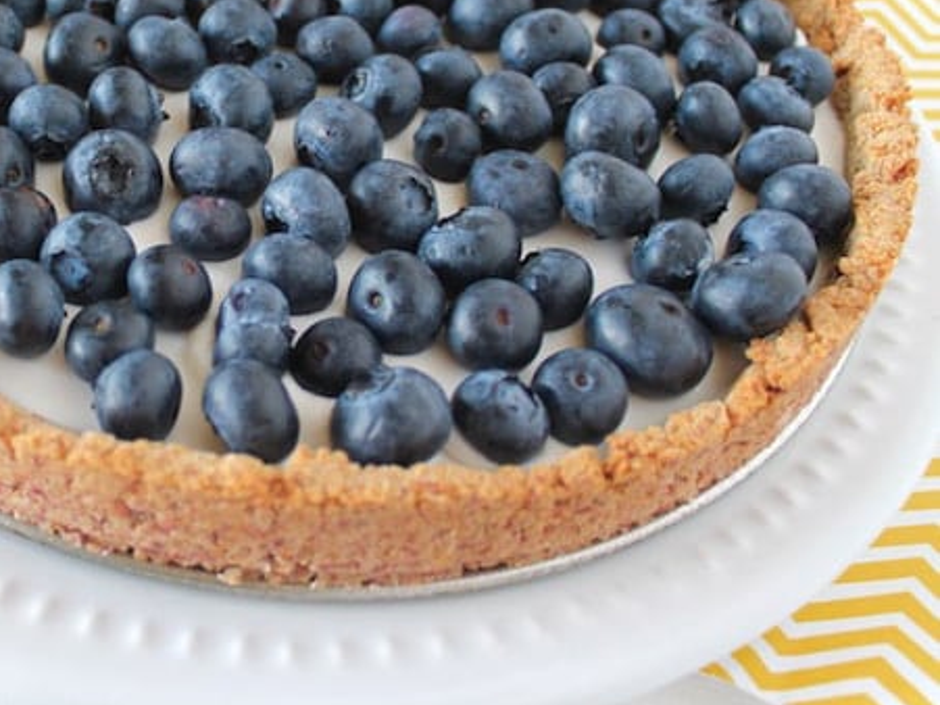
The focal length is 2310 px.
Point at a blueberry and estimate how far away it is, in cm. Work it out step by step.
Location: (649, 338)
Endpoints: (597, 299), (703, 378)
Apparent size = sqrt((703 - 597)**2 + (378 - 299)**2) = 132 px
Real size ~ 2.3 cm
Distance from the camera = focal length * real size / apparent size = 2310 * 2.3 / 132 = 40.2 cm
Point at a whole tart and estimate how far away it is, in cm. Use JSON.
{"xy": [309, 484], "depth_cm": 38.4}
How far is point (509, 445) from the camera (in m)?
0.40
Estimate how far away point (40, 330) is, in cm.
40.8
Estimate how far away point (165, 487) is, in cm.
38.6
